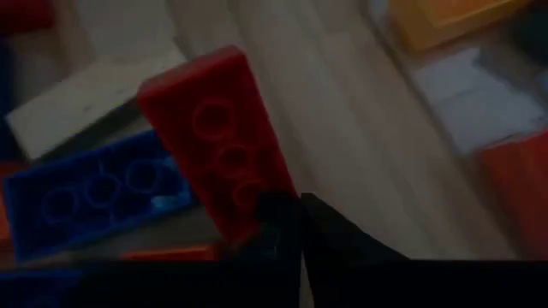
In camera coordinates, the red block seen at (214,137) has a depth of 8 cm.
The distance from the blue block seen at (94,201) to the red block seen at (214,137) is 6 cm.
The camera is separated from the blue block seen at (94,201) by 10 cm.
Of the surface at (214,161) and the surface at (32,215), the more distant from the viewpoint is the surface at (32,215).
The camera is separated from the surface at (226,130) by 8 cm.
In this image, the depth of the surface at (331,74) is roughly 14 cm.
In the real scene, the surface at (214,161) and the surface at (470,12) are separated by 13 cm, point to point.
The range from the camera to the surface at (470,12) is 12 cm.
